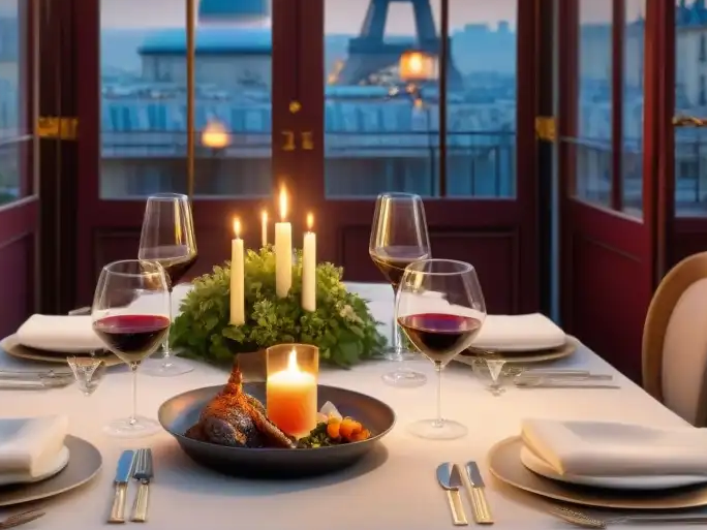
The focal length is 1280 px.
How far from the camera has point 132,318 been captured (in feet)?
5.26

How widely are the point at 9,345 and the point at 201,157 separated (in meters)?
2.47

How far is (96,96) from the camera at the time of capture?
4.44m

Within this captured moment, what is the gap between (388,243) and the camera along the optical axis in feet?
6.96

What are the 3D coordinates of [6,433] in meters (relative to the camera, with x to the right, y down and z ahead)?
(-0.39, 0.19, 1.45)

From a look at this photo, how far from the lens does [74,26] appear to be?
4424mm

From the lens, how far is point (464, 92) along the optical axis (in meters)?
4.50

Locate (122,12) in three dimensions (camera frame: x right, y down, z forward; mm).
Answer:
(-812, -886, 4441)

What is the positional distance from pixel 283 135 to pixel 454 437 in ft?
9.59

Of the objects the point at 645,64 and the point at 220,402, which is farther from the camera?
the point at 645,64

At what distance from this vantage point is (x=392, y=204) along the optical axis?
2135 mm

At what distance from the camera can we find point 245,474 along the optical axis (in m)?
1.43

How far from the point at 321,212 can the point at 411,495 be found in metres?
3.12

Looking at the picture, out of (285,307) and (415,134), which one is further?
(415,134)

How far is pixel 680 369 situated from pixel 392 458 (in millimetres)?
1003

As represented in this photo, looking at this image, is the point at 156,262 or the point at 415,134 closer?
the point at 156,262

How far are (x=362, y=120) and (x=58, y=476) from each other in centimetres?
321

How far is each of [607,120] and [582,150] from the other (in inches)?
9.4

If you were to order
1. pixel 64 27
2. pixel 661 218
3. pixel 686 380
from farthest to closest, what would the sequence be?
pixel 64 27 > pixel 661 218 > pixel 686 380

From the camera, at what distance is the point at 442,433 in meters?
1.65

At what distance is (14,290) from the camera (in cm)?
430

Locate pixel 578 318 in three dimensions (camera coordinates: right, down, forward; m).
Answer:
(0.76, 0.18, 4.41)

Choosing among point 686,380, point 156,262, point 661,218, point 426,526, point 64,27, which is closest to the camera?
point 426,526
